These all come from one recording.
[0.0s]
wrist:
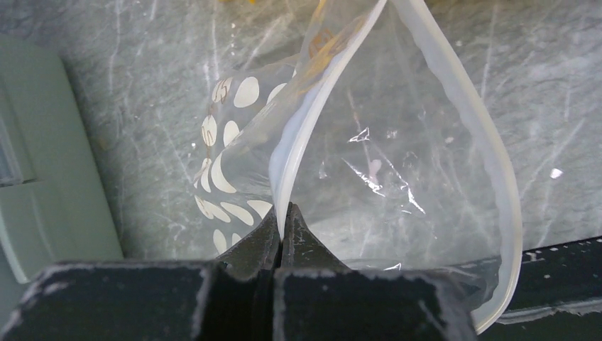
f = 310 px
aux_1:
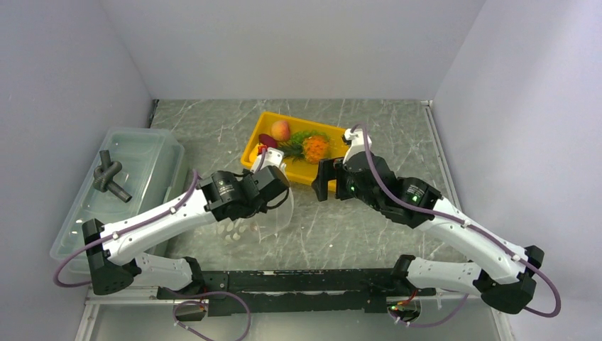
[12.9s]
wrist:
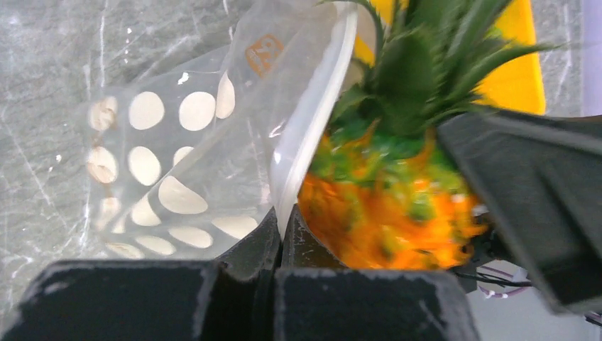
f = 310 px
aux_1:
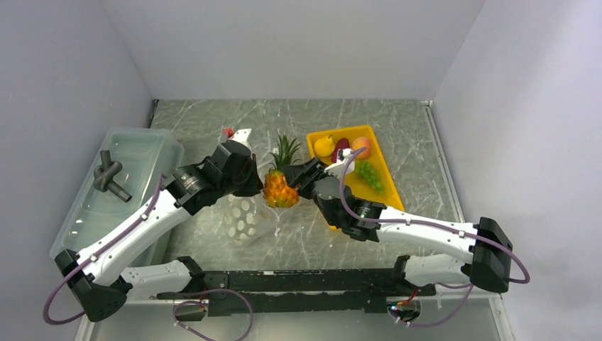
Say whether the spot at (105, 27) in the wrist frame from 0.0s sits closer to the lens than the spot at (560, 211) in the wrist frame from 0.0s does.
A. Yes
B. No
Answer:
B
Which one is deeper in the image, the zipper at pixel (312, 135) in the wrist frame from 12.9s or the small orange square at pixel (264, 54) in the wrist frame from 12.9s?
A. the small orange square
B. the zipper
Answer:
A
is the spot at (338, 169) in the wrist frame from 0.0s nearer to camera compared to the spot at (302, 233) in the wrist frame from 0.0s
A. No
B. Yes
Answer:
A
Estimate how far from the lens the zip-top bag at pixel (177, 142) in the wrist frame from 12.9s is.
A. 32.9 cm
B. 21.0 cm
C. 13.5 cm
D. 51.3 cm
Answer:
A
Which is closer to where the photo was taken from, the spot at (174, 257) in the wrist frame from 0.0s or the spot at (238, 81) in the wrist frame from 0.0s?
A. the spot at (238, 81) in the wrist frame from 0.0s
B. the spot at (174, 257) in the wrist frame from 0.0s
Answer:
A
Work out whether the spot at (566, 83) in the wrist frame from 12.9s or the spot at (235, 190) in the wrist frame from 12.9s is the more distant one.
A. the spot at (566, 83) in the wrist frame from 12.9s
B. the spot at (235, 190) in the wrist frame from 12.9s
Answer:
A
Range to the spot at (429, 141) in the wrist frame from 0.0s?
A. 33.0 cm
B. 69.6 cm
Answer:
A
